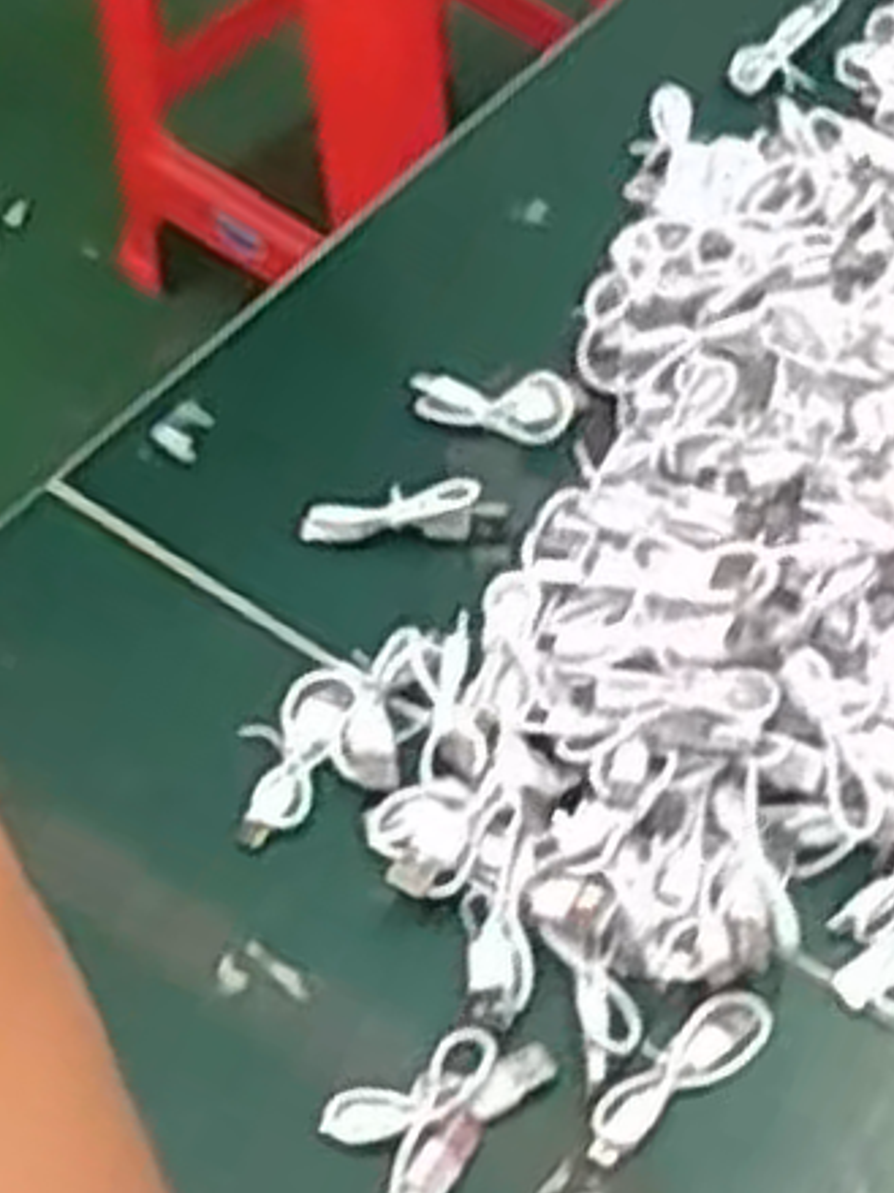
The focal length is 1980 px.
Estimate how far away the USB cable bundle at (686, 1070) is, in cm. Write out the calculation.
Opposite edges: (586, 1157), (764, 998)
Actual size ≈ 6.6 cm
Size in the image = √((764 − 586)² + (1157 − 998)²) = 239 px
Distance from the camera = focal length × actual size ÷ size in the image = 1980 × 6.6 ÷ 239 = 54.7 cm
